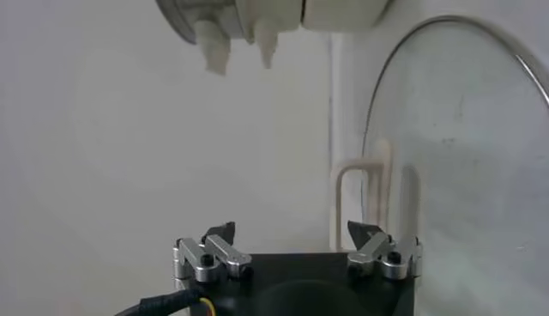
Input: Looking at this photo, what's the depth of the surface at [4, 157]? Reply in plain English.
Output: The depth is 0.695m.
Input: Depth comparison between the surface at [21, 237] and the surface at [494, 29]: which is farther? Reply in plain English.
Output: The surface at [21, 237] is more distant.
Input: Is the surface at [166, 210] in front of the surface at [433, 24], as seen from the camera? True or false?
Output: False
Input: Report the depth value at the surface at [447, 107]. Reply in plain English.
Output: Maybe 0.196m.
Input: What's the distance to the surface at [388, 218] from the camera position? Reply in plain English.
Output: Roughly 0.309m.
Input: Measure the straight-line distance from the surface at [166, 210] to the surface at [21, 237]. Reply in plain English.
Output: Just about 0.404m.
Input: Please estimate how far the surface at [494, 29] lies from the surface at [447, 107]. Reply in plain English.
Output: Straight line: 0.056m.
